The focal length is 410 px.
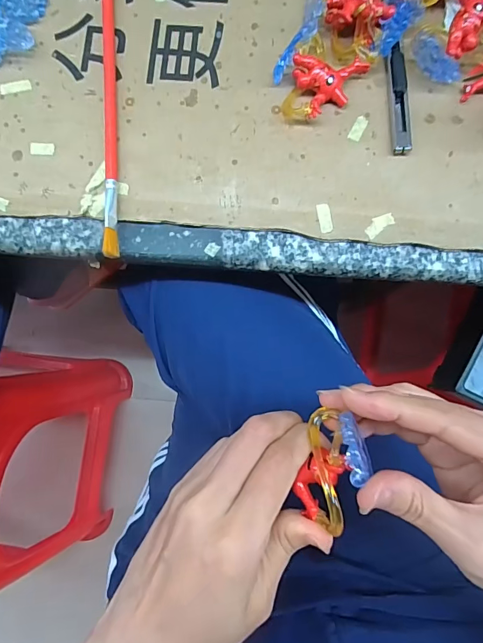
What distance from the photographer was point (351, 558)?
32.6 cm

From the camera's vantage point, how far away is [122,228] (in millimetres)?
276

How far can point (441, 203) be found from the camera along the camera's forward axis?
0.26 meters

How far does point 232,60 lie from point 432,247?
0.18 meters

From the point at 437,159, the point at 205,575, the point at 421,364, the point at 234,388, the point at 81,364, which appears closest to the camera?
the point at 205,575

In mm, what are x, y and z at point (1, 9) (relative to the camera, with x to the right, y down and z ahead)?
(-165, -215, 285)

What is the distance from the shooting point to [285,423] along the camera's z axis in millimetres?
207

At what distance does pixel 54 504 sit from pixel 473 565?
0.98 meters

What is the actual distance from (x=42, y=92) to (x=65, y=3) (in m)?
0.07

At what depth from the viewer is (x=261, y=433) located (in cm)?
19.9

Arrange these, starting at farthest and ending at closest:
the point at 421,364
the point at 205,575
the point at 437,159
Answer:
1. the point at 421,364
2. the point at 437,159
3. the point at 205,575

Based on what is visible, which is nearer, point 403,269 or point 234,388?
point 403,269

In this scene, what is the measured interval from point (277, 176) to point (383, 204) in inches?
2.79

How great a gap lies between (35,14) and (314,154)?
0.722 feet

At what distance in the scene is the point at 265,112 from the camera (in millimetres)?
276

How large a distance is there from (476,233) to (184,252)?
0.19m

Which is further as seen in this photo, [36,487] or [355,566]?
[36,487]

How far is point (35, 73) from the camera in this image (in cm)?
28.6

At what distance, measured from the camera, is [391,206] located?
26.6cm

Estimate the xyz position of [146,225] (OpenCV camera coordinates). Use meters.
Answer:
(-0.064, -0.064, 0.276)

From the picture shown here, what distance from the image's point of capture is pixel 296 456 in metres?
0.20

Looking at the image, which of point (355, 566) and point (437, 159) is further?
point (355, 566)

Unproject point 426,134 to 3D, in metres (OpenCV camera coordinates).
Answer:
(0.120, -0.121, 0.269)
